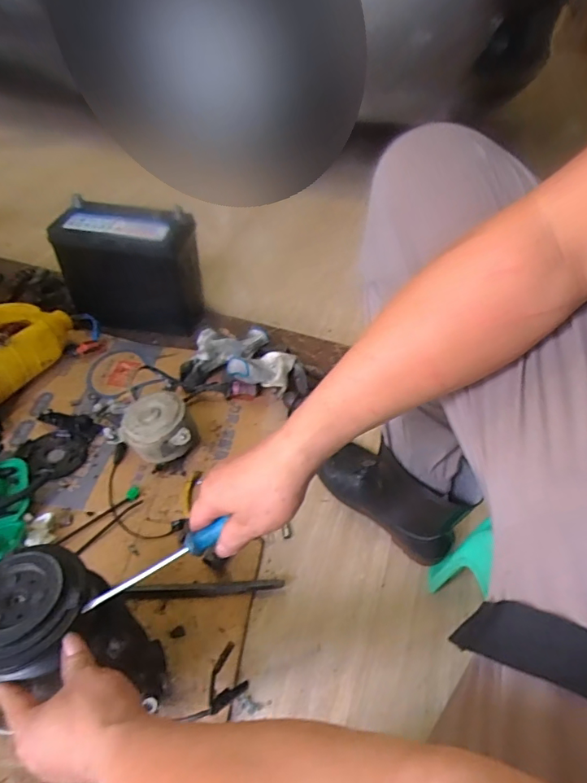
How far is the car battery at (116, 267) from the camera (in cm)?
91.0
